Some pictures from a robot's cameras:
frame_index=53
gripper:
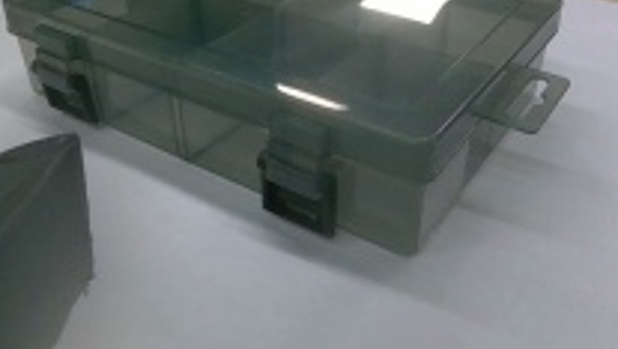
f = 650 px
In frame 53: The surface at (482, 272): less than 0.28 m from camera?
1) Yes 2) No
1
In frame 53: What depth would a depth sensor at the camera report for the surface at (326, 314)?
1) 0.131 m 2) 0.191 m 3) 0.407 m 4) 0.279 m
2
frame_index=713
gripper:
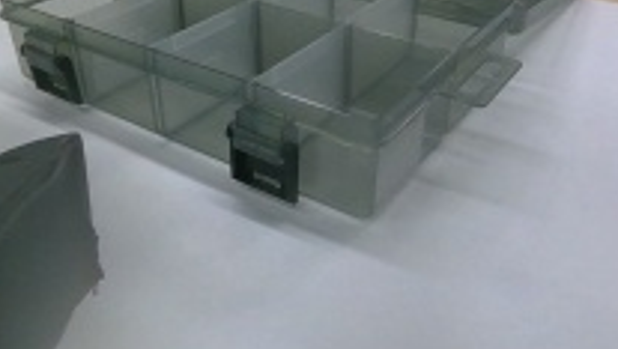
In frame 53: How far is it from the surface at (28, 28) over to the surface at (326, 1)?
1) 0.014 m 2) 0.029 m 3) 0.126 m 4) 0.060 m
3
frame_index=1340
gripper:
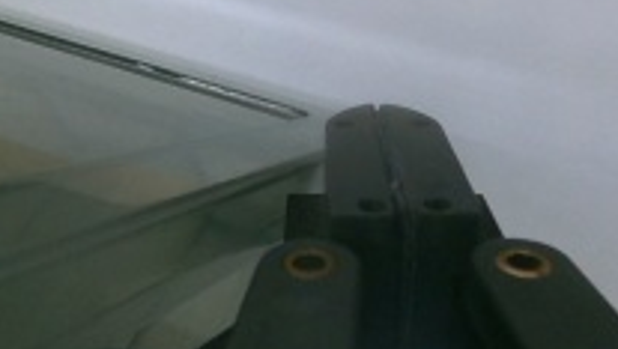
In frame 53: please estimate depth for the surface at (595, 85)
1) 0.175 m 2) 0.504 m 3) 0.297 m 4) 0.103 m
3
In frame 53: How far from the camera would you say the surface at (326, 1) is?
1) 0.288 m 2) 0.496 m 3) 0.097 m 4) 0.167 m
1
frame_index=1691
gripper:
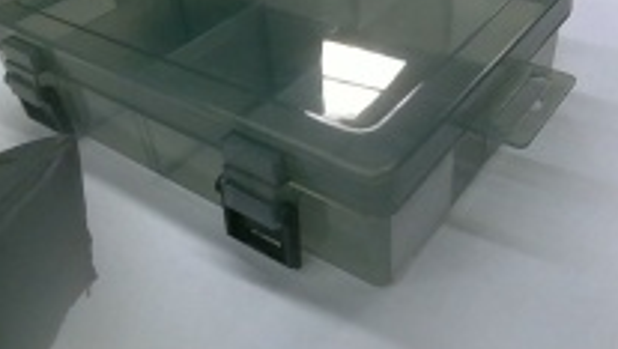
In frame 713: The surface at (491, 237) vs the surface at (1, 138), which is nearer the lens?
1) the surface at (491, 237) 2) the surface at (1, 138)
1
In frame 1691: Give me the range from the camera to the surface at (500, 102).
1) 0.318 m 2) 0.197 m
2
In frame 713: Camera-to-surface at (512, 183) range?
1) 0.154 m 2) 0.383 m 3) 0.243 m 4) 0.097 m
3
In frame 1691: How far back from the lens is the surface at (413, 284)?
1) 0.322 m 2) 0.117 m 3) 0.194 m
3
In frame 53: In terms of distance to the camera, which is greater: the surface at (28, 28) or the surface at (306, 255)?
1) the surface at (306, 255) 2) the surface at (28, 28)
2
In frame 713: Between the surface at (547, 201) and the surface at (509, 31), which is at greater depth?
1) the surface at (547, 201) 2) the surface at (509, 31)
2
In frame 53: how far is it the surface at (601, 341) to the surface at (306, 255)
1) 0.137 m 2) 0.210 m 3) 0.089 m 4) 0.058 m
3
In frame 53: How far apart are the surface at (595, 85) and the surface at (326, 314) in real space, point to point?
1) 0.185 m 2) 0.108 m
1
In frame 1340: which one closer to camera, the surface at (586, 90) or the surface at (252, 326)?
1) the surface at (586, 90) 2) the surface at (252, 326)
2
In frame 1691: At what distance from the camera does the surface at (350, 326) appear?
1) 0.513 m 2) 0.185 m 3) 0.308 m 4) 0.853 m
2
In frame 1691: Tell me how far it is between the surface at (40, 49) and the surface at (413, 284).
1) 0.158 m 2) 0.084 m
1
